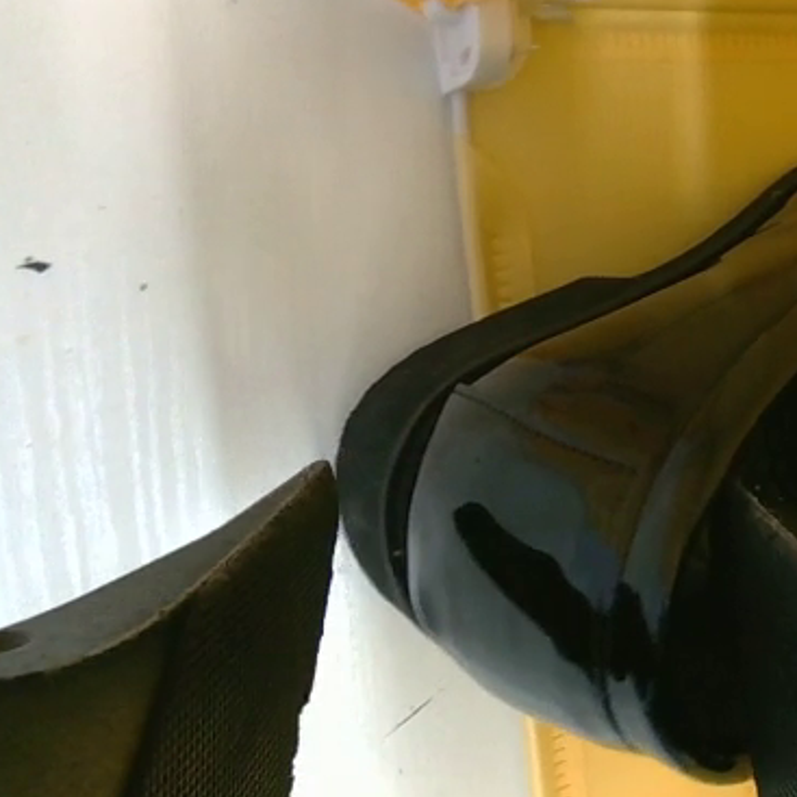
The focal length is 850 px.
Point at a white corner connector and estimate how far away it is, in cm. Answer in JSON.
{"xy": [478, 44], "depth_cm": 19.4}
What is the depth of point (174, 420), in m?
0.191
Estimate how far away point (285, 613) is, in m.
0.116
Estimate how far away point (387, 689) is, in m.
0.221
